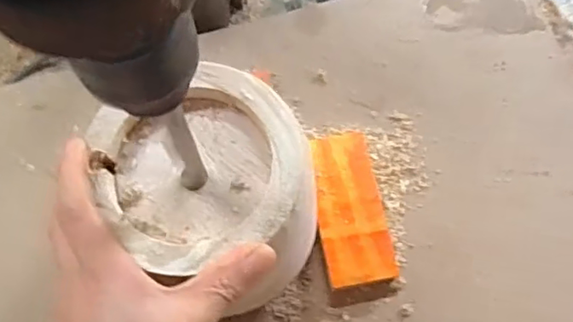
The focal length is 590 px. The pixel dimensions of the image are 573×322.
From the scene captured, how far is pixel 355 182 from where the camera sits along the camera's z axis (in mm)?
431

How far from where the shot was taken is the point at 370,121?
1.523 ft

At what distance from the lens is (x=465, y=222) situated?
1.430ft

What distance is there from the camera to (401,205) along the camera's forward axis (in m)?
0.44

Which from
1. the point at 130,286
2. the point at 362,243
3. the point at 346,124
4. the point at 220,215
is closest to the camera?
the point at 130,286

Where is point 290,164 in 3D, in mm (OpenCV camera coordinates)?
(2, 2, 311)

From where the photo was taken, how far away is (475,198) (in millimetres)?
439

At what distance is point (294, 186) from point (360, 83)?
0.637ft

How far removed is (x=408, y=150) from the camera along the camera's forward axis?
456 mm

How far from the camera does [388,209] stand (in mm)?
434

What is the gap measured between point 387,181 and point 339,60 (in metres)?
0.11

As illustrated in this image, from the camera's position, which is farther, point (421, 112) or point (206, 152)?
point (421, 112)

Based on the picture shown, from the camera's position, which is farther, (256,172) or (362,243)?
(362,243)

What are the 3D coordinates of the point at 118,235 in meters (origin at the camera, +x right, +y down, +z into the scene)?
(-0.084, 0.037, 0.293)

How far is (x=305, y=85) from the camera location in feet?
1.56

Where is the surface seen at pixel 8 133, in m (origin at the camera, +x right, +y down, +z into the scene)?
(-0.217, -0.022, 0.459)

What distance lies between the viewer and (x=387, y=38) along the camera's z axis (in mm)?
487

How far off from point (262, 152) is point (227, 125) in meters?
0.03

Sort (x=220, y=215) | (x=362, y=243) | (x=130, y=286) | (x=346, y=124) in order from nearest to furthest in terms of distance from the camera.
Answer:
(x=130, y=286), (x=220, y=215), (x=362, y=243), (x=346, y=124)

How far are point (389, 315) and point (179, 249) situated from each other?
0.601ft

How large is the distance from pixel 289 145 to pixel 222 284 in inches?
3.22

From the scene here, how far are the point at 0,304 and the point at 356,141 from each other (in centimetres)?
28.6
